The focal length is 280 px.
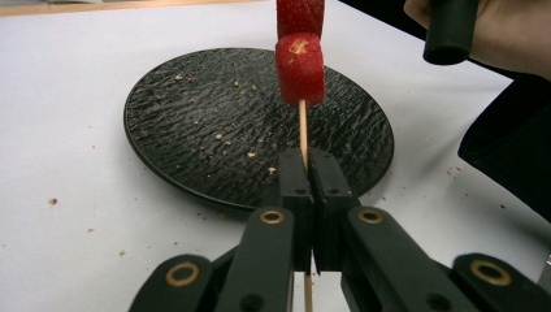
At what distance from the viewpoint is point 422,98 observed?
330mm

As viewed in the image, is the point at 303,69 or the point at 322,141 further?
the point at 322,141

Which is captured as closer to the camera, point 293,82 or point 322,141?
point 293,82

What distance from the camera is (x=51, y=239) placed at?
147mm

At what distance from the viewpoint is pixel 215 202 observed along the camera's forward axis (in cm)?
15.3

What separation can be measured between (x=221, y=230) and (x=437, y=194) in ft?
0.541

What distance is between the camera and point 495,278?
0.178ft

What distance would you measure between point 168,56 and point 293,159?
0.867 ft

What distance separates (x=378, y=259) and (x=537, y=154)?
0.586 ft

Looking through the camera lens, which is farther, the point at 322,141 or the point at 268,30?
the point at 268,30

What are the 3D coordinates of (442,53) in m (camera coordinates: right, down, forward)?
(0.095, -0.058, 0.159)

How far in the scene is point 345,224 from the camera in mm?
71

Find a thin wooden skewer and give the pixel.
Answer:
(302,124)

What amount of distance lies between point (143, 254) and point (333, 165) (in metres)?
0.116

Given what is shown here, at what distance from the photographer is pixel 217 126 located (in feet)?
0.718

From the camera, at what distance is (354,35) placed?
17.61 inches

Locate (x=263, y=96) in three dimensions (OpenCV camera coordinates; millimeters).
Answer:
(-12, -55, 261)

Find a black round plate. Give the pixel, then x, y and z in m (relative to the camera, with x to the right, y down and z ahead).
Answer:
(196, 117), at (-0.062, -0.030, 0.222)

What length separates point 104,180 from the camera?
0.179m
